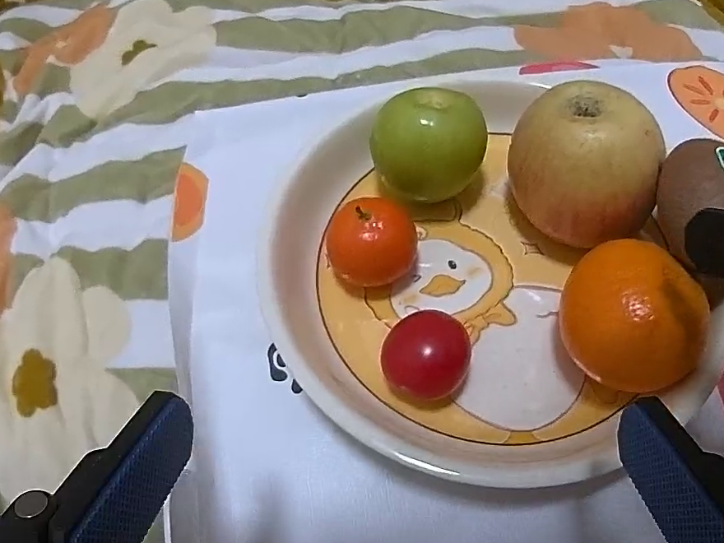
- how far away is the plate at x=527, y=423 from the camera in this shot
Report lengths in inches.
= 6.9
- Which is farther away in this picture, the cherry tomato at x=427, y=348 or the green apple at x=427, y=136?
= green apple
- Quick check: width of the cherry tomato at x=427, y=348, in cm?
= 3.0
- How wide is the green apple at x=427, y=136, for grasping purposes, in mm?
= 50
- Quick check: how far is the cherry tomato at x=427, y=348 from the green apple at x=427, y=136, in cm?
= 8.7
